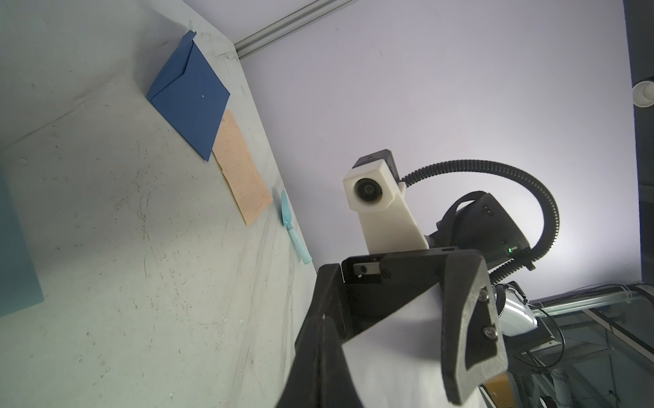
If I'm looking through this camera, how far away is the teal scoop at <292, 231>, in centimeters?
63.3 cm
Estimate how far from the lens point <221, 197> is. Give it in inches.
15.2 in
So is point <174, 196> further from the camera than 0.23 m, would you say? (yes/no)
Yes
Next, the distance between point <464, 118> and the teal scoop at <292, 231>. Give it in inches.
22.7 in
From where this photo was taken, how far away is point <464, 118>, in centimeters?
65.9 cm
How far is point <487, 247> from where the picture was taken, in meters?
0.212 m
